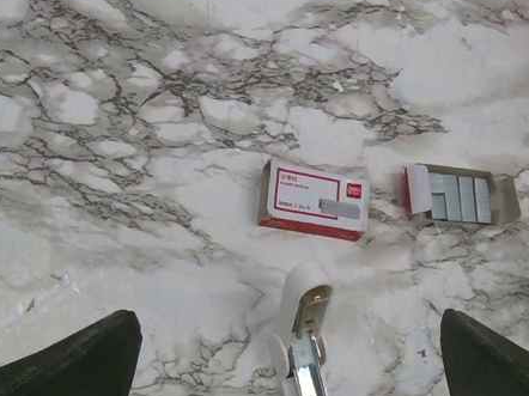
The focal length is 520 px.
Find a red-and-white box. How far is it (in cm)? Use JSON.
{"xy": [314, 202], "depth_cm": 32.5}
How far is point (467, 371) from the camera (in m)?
0.12
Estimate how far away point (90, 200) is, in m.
0.29
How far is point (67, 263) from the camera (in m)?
0.28
